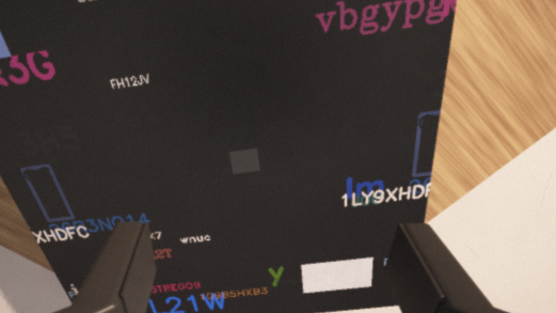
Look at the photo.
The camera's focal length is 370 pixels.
Prompt: Is the gripper's aim off the box located at 216,120 by no more than 0.04 m? Write 1 for yes and 0 for no.
Response: 1

Prompt: Is the point at 517,36 on the gripper's right or left side?
Response: The point at 517,36? right.

Prompt: How far ahead of your fingertips is the box located at 216,120, counting only the way the gripper faces?
Response: 0.081 m along the approach axis.

Prompt: Could you tell me how far to the left or right the point at 337,52 is from the fingers?
Response: 0.031 m to the right or so.

Prompt: how far forward along the tool axis is the point at 517,36 relative to the finger tips
Response: Around 0.123 m forward.

